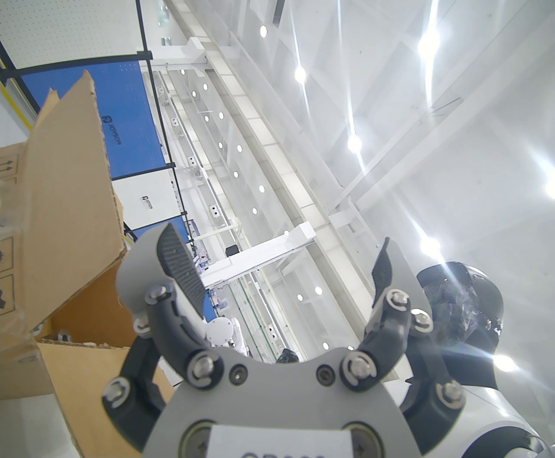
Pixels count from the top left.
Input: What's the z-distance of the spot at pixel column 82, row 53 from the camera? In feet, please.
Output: From the viewpoint of this photo, the spot at pixel column 82, row 53 is 5.0 feet away.
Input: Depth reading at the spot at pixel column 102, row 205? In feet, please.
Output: In this image, the depth of the spot at pixel column 102, row 205 is roughly 0.5 feet.
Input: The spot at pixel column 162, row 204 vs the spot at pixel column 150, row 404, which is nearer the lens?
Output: Of the spot at pixel column 162, row 204 and the spot at pixel column 150, row 404, the camera is closer to the spot at pixel column 150, row 404.
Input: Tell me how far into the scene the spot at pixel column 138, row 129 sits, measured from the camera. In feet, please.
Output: The range from the camera to the spot at pixel column 138, row 129 is 7.2 feet.
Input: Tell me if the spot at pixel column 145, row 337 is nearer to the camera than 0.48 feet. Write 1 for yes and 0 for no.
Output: 1
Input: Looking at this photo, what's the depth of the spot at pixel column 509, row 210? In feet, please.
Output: Seen from the camera, the spot at pixel column 509, row 210 lies at a depth of 7.0 feet.
